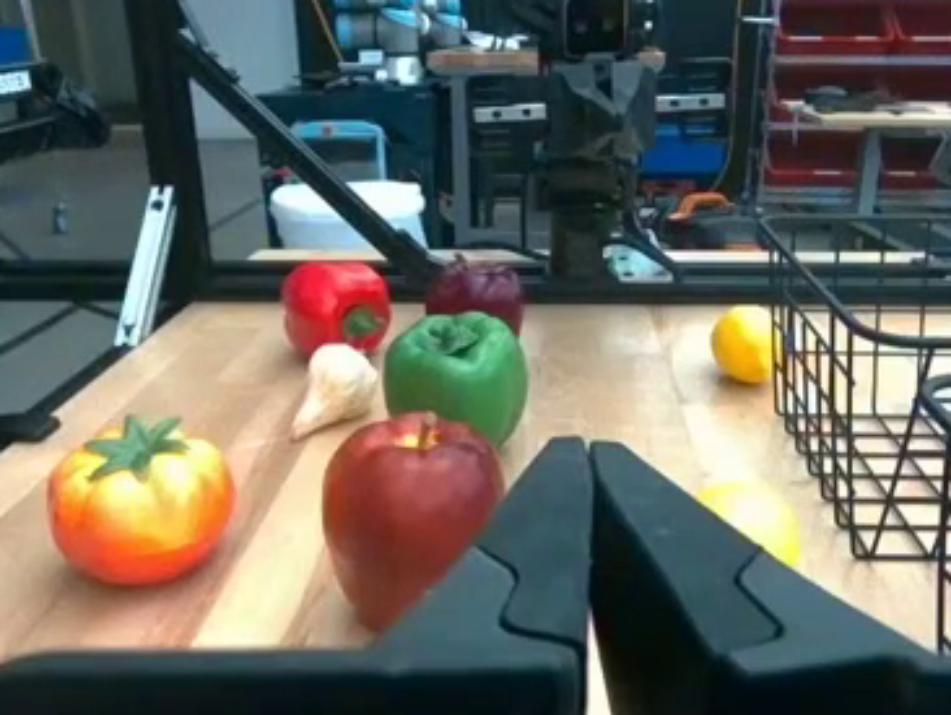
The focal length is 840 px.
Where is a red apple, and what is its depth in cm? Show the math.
Location: (414, 477)
Edge pixels: (334, 568), (474, 429)
Apparent span = sqrt((474 - 334)^2 + (568 - 429)^2) = 197 px
Physical span: about 7.8 cm
Depth = focal length * physical span / apparent span = 840 * 7.8 / 197 = 33.3 cm
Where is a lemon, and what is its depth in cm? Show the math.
Location: (744, 328)
Edge pixels: (743, 308), (743, 380)
Apparent span = 380 - 308 = 72 px
Physical span: about 5.1 cm
Depth = focal length * physical span / apparent span = 840 * 5.1 / 72 = 59.5 cm
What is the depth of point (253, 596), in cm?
37.7
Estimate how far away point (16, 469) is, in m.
0.484
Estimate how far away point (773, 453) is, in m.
0.499
